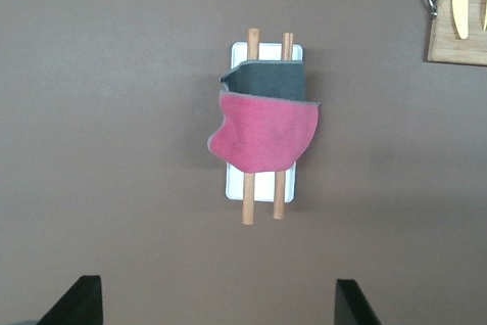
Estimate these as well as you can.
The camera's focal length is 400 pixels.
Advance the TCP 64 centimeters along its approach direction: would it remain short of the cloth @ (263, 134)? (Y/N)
N

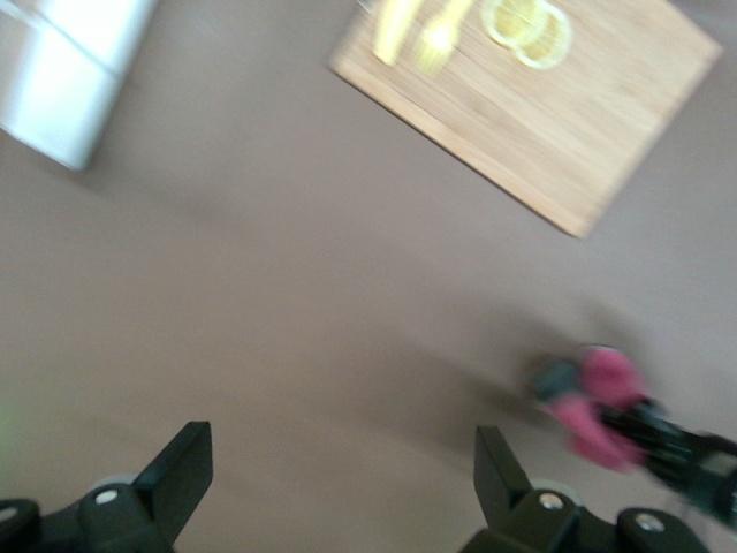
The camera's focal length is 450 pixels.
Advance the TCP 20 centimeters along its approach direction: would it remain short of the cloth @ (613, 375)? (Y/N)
Y

